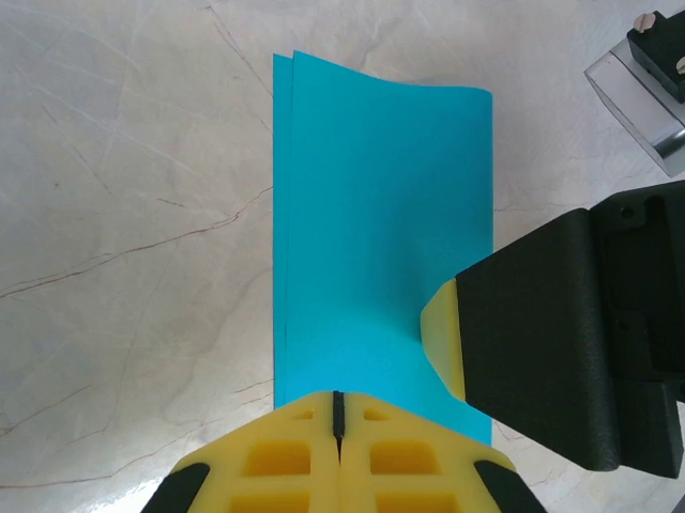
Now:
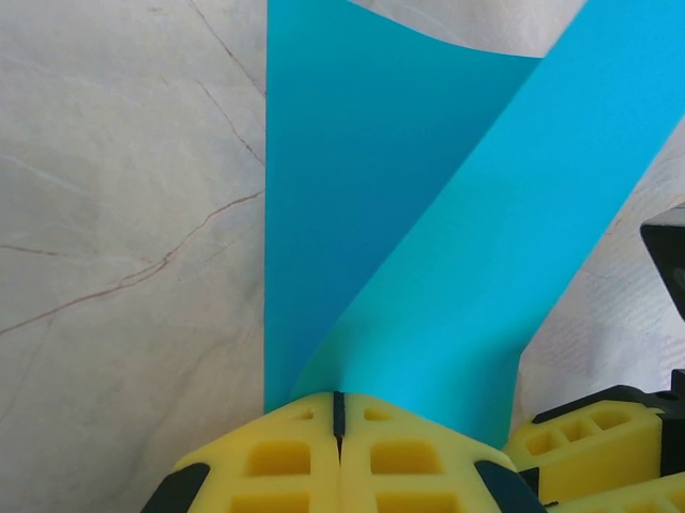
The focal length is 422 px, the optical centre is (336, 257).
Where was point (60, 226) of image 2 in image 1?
[185, 190]
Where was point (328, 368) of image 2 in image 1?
[334, 299]
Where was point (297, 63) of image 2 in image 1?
[314, 105]
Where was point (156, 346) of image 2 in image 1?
[230, 266]
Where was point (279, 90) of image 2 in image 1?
[304, 120]
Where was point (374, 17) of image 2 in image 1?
[363, 76]
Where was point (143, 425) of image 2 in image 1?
[221, 312]
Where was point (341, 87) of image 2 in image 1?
[342, 118]
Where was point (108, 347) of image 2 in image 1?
[204, 262]
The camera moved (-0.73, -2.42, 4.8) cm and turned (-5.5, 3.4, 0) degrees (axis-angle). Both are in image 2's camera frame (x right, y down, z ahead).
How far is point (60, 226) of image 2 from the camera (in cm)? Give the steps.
Same point in image 1: (185, 190)
Lens distortion: small
With the camera's turn undone = (185, 190) rotated by (5.5, -3.4, 0) degrees = (153, 146)
Parallax in x = 153 - 60 = 93 px
Pixels from centre = 153 - 336 = -183 px
Depth = (focal length * move right - pixels from centre * move ahead) / parallax = (422 * (-0.73) - (-183) * 4.8) / 93 = (-308.06 - (-878.4)) / 93 = 570.34 / 93 = 6.1 cm
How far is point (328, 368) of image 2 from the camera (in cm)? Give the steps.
Same point in image 1: (334, 299)
Lens distortion: small
With the camera's turn undone = (334, 299) rotated by (5.5, -3.4, 0) degrees = (309, 258)
Parallax in y = 258 - 368 = -110 px
Pixels from centre = 258 - 257 = 1 px
Depth = (focal length * move down - pixels from centre * move ahead) / parallax = (422 * (-2.42) - 1 * 4.8) / (-110) = (-1021.24 - 4.8) / (-110) = -1026.04 / (-110) = 9.3 cm
